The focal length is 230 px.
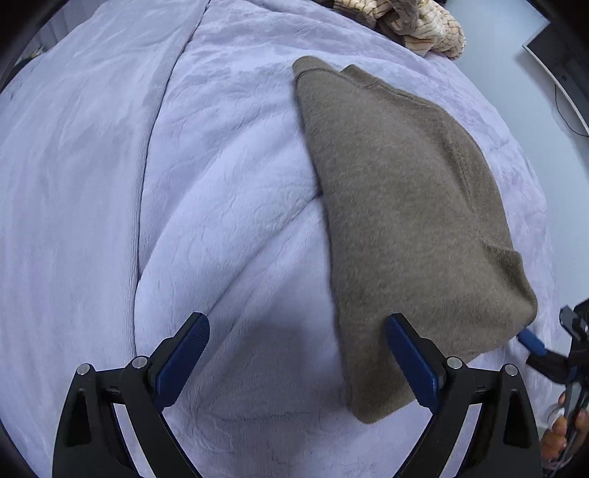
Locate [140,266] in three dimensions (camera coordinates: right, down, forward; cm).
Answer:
(-10.5, 1.0, 12.7)

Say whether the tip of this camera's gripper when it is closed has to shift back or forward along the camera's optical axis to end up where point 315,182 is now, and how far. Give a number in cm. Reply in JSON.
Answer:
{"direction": "forward", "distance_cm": 3.3}

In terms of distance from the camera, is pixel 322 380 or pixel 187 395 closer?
pixel 187 395

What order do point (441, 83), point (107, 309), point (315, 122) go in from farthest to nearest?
point (441, 83), point (315, 122), point (107, 309)

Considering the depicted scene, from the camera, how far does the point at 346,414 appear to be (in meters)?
0.130

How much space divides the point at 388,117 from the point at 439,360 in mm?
169

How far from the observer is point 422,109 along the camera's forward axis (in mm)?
162

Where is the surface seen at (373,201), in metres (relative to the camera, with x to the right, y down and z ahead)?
(0.044, -0.029, 0.125)

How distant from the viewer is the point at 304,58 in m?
0.176

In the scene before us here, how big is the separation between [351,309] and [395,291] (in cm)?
2.7

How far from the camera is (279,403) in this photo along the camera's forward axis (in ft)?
0.404

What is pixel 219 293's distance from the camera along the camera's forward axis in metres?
0.132

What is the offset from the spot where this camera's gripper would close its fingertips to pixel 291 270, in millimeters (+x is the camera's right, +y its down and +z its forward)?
(-3, -22, 16)

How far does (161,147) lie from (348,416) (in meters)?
0.250

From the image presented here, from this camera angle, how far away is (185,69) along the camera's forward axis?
0.572 feet

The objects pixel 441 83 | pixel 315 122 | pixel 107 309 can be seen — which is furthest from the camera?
pixel 441 83

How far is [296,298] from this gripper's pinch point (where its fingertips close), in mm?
13

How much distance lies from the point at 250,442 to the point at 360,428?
0.269 feet

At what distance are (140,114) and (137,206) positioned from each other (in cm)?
9.8

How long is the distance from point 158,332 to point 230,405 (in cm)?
6.5

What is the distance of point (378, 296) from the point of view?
0.379 feet

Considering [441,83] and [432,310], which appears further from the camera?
[441,83]

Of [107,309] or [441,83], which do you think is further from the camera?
[441,83]

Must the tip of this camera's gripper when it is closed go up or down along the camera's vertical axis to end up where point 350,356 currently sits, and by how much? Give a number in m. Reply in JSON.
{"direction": "down", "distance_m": 0.028}

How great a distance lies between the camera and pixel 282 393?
0.125 m

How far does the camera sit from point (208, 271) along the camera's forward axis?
133 millimetres

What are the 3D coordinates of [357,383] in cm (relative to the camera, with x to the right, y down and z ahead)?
(3.7, 8.2, 11.9)
